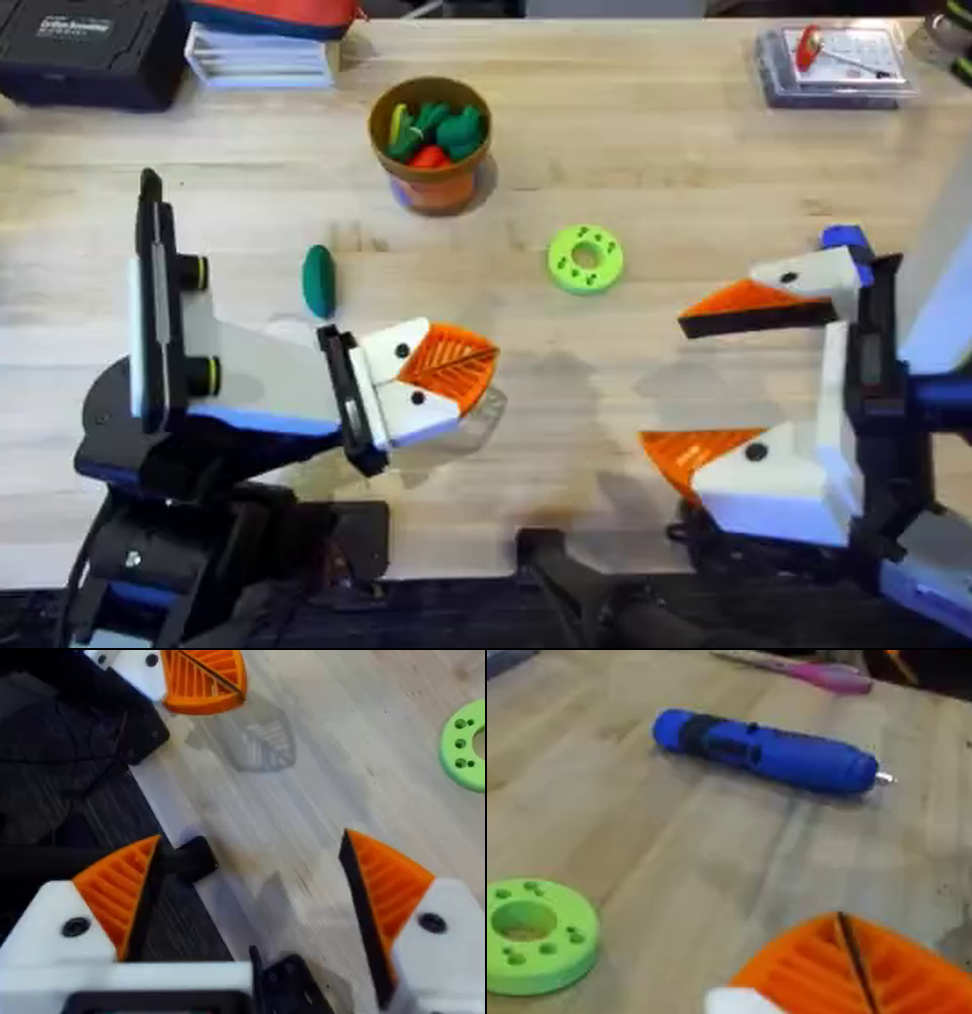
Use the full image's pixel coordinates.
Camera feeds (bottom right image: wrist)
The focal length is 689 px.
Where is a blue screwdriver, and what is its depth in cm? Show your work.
Pixel: (764, 753)
Endpoints: (653, 731), (888, 779)
Size in the image = √((888 - 653)² + (779 - 731)²) = 240 px
True size ≈ 22.7 cm
Depth = focal length · true size / size in the image = 689 · 22.7 / 240 = 65.2 cm
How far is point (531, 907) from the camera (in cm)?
41.8
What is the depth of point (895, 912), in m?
0.494
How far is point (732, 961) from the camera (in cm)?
42.9
